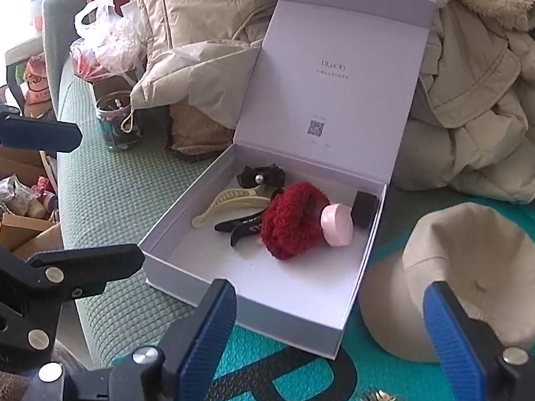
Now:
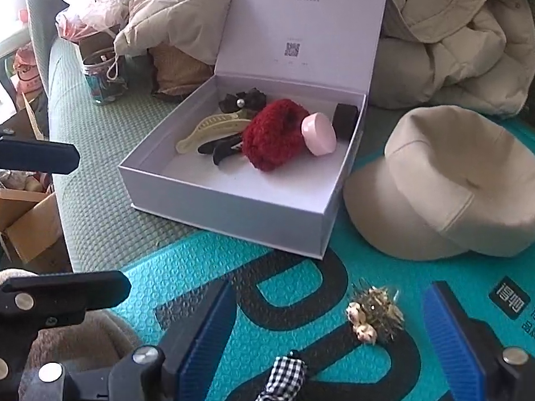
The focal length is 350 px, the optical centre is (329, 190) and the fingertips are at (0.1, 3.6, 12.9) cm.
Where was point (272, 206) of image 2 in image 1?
[293, 317]
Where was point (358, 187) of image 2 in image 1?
[373, 289]
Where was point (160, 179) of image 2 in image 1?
[178, 271]
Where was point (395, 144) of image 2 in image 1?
[413, 254]
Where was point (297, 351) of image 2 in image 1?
out of view
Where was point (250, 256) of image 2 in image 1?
[266, 351]
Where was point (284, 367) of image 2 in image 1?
out of view
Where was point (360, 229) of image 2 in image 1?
[371, 330]
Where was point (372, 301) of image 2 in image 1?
out of view
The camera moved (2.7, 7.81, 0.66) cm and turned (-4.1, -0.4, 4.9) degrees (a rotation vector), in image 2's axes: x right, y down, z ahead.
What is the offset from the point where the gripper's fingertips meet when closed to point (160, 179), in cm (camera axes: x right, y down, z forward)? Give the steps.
Match in image 1: (178, 271)
Lens distortion: too large to triangulate
Estimated depth ≈ 30.4 cm
Right of the camera ≈ -16.0 cm
Down from the camera ≈ -1.0 cm
From the fingertips = (right, down, depth) - fingertips = (-16.0, -1.0, 30.4) - (0.1, 3.6, 12.9) = (-16.1, -4.6, 17.5) cm
Would the fingertips close on that exact spot? no
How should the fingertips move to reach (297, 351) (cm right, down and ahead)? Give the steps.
Match in image 1: out of view, so can't triangulate
Estimated depth ≈ 25.0 cm
Right of the camera ≈ -2.5 cm
Down from the camera ≈ 12.5 cm
From the fingertips = (right, down, depth) - fingertips = (-2.5, 12.5, 25.0) - (0.1, 3.6, 12.9) = (-2.6, 8.9, 12.1) cm
Would the fingertips close on that exact spot? no
